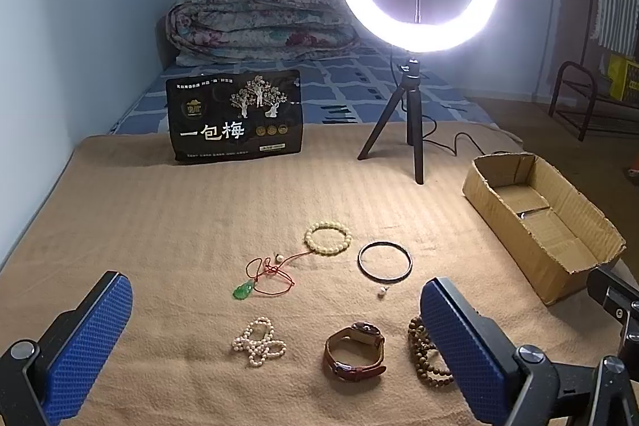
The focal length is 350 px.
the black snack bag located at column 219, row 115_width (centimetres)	15.0
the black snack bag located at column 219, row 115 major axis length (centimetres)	23.2
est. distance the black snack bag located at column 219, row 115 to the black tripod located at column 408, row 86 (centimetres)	32.3
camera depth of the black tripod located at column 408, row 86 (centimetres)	53.3
